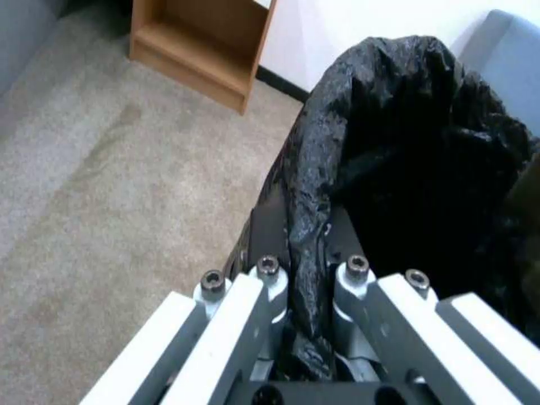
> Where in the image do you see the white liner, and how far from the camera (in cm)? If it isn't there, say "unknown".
unknown
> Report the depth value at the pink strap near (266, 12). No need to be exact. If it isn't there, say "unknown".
unknown
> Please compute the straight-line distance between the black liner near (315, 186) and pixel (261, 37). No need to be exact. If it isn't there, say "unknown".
84 cm.
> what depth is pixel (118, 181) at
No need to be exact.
58 cm.
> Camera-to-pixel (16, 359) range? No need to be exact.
35 cm.
